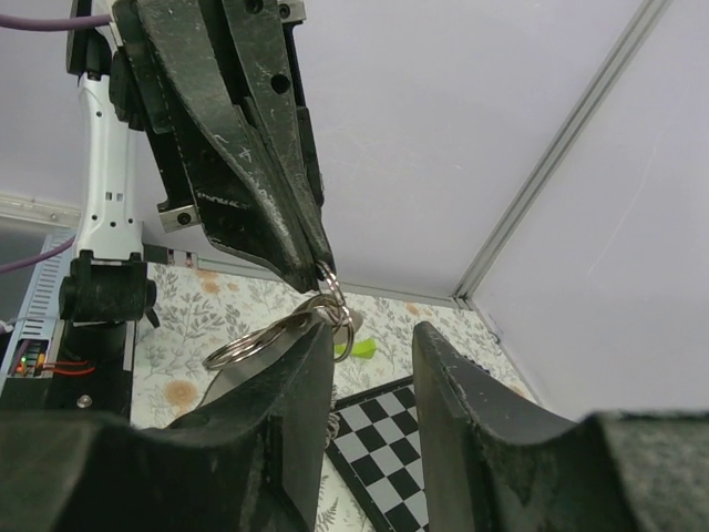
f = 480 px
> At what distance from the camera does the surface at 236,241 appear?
Roughly 21.0 centimetres from the viewpoint.
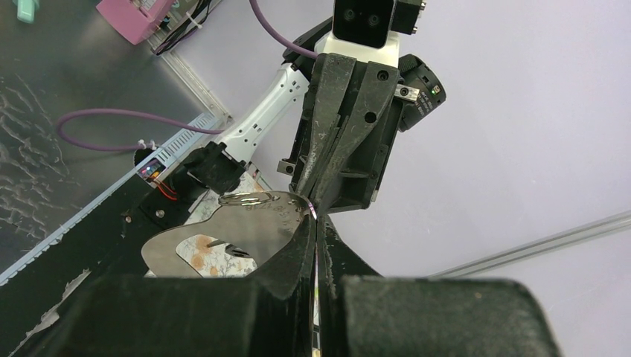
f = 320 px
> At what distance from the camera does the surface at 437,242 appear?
Roughly 97.8 centimetres from the viewpoint.
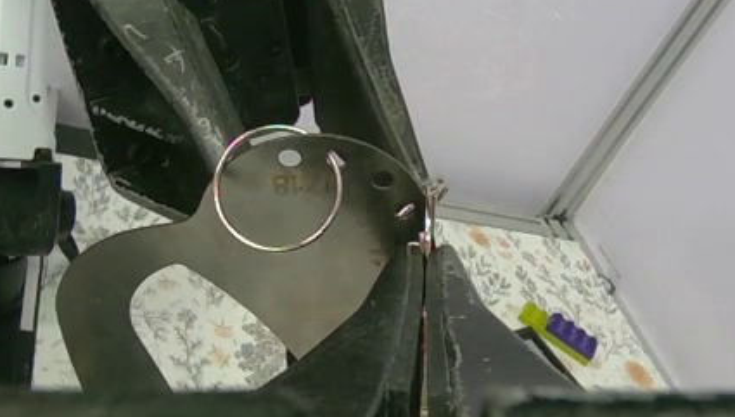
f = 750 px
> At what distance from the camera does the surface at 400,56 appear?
Roughly 90.5 centimetres from the viewpoint.
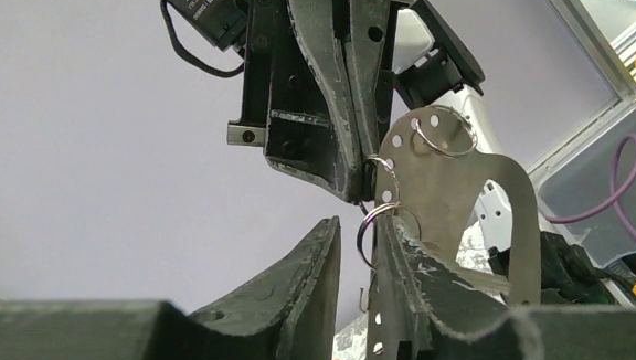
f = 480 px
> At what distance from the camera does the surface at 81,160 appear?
Roughly 77.1 centimetres from the viewpoint.
